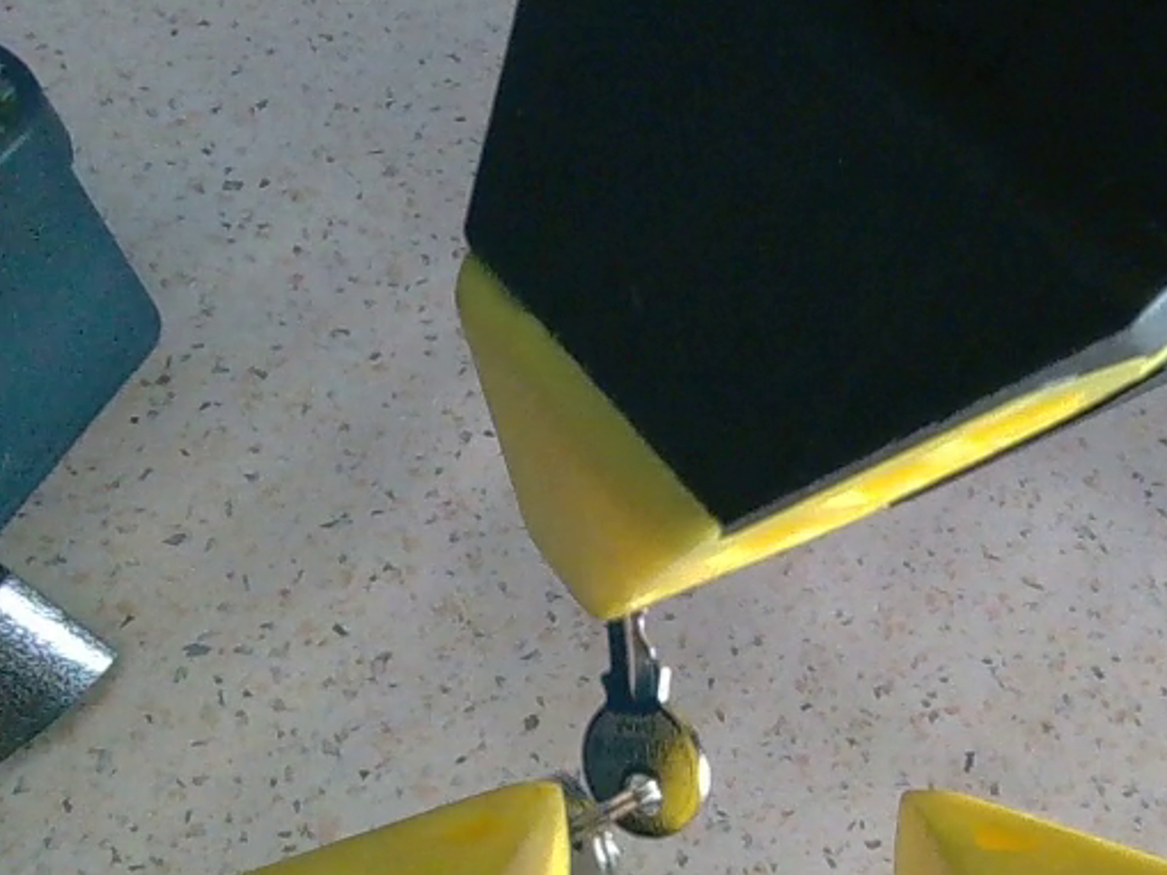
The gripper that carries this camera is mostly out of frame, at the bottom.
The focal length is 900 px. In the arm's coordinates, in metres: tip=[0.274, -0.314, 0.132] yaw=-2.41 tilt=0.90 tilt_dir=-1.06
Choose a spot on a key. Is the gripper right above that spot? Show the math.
Key: pixel (643, 752)
Where the gripper would land: (600, 857)
Gap right in the image ≈ -0.008 m (measured parallel to the ground, though from here the point appears right of the landing spot)
Gap up in the image ≈ 0.010 m
Image right, in the arm's axes = (cos(yaw), sin(yaw)) = (cos(-2.41), sin(-2.41)) = (-0.744, -0.668)
Image up, in the arm's axes = (-sin(yaw), cos(yaw)) = (0.668, -0.744)
Move = gap right × image right + gap up × image up = -0.008 × (-0.744, -0.668) + 0.010 × (0.668, -0.744) = (0.013, -0.002) m
New position = tip + move = (0.274, -0.314) + (0.013, -0.002) = (0.287, -0.316) m
Distance to move = √(0.013² + (-0.002)²) = 0.013 m
Lined up (within 0.02 m)? 0.013 < 0.02, so yes
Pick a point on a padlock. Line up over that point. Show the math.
Padlock: pixel (30, 660)
Where the gripper would land: (600, 857)
Gap right in the image ≈ -0.113 m
Gap up in the image ≈ 0.034 m
Image right, in the arm's axes = (cos(yaw), sin(yaw)) = (cos(-2.41), sin(-2.41)) = (-0.744, -0.668)
Image up, in the arm's axes = (-sin(yaw), cos(yaw)) = (0.668, -0.744)
Move = gap right × image right + gap up × image up = -0.113 × (-0.744, -0.668) + 0.034 × (0.668, -0.744) = (0.107, 0.050) m
New position = tip + move = (0.274, -0.314) + (0.107, 0.050) = (0.381, -0.264) m
Distance to move = √(0.107² + 0.050²) = 0.118 m
Lined up before the move (within 0.02 m)? 0.118 ≥ 0.02, so no
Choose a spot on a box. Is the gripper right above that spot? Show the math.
Box: pixel (42, 305)
Where the gripper would land: (600, 857)
Gap right in the image ≈ -0.119 m
Gap up in the image ≈ 0.098 m
Image right, in the arm's axes = (cos(yaw), sin(yaw)) = (cos(-2.41), sin(-2.41)) = (-0.744, -0.668)
Image up, in the arm's axes = (-sin(yaw), cos(yaw)) = (0.668, -0.744)
Move = gap right × image right + gap up × image up = -0.119 × (-0.744, -0.668) + 0.098 × (0.668, -0.744) = (0.154, 0.007) m
New position = tip + move = (0.274, -0.314) + (0.154, 0.007) = (0.428, -0.307) m
Distance to move = √(0.154² + 0.007²) = 0.154 m
Lined up (within 0.02 m)? 0.154 ≥ 0.02, so no
